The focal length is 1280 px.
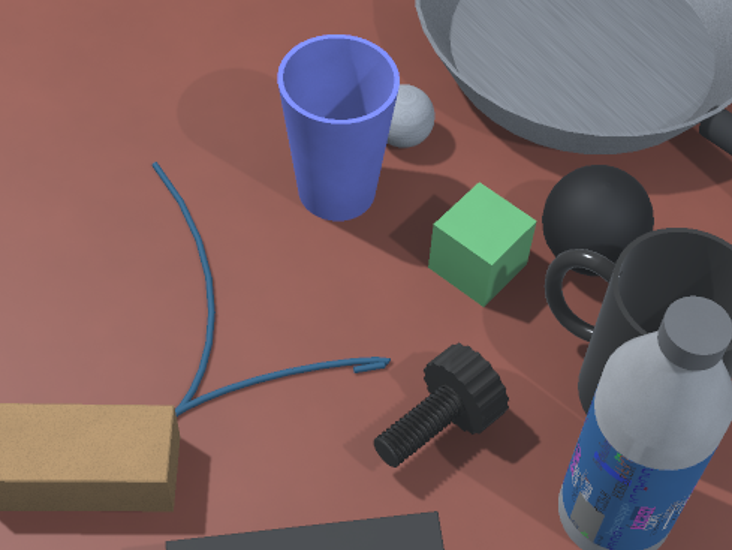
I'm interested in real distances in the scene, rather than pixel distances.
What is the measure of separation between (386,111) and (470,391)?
16.5 cm

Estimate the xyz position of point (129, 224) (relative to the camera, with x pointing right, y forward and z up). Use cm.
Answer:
(-14.3, 79.0, 3.1)

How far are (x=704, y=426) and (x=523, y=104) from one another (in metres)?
0.347

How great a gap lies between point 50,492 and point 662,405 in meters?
0.314

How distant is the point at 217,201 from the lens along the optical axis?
80.2 cm

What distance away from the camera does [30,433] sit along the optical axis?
0.665 m

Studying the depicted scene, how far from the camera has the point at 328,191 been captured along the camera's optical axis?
0.768m

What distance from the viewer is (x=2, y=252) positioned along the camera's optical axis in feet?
2.541

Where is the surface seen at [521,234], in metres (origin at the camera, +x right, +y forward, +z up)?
(0.091, 0.740, 0.024)

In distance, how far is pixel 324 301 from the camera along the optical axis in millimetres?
761

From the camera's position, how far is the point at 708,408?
0.557 meters

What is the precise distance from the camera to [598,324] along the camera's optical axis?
68.1cm

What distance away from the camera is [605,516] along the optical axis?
63.3cm
